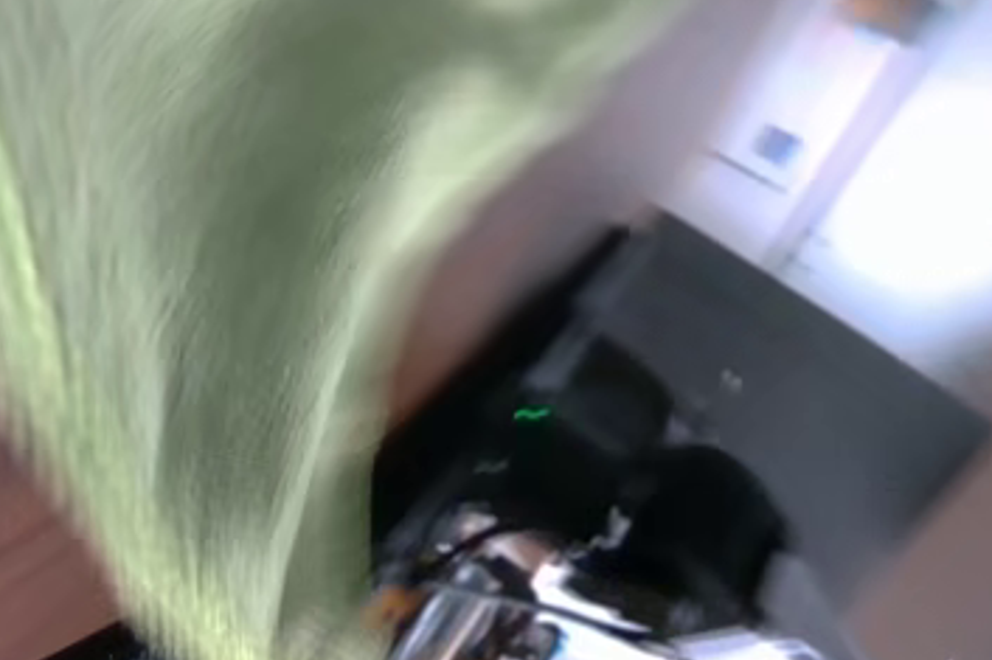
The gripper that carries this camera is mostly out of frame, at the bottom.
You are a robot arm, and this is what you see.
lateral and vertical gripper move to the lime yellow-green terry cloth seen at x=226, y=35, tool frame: Left: 0.057 meters / up: 0.053 meters
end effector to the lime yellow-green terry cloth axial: 0.061 meters
